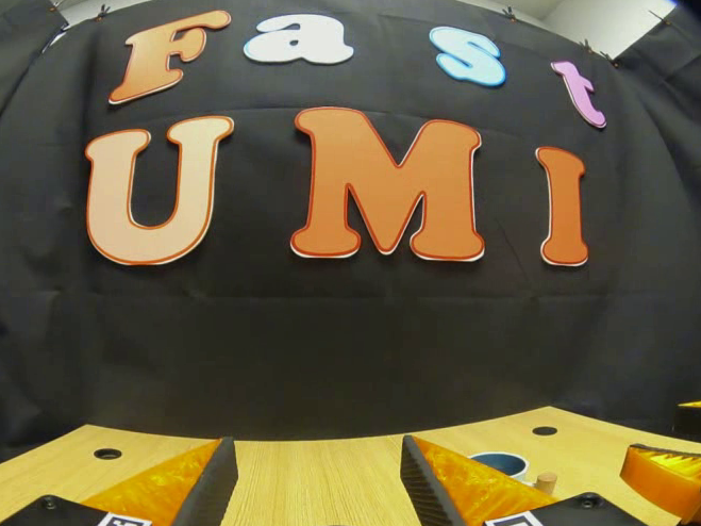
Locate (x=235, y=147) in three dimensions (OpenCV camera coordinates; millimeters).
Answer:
(-196, -236, 540)

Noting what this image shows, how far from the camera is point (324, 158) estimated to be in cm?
55.8

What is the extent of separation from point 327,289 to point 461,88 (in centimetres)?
56.1

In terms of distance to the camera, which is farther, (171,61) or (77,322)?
(171,61)

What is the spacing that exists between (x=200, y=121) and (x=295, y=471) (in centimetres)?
70.1

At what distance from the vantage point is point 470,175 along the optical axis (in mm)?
602

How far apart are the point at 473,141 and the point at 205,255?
22.12 inches

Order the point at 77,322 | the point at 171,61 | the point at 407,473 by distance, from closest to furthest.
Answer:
the point at 407,473 < the point at 77,322 < the point at 171,61

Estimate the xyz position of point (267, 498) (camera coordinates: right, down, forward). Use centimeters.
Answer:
(-10.0, 34.3, 32.3)

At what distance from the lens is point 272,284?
1.804 ft

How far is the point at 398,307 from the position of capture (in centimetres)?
58.3

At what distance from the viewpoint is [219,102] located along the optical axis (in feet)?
1.793

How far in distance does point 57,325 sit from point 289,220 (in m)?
0.509

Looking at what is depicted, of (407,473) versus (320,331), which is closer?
(407,473)

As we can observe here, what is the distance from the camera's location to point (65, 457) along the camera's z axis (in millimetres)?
302

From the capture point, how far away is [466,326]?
0.602 meters

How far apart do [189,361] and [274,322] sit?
0.576 feet

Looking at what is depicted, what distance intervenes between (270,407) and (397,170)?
52.8 cm

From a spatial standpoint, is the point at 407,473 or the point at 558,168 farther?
the point at 558,168

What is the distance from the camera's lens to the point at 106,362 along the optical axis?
0.483 m

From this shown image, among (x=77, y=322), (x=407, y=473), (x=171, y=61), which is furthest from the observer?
(x=171, y=61)

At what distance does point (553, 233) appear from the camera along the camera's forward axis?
0.639 m

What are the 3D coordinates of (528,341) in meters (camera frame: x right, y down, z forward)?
(0.376, 0.175, 0.619)
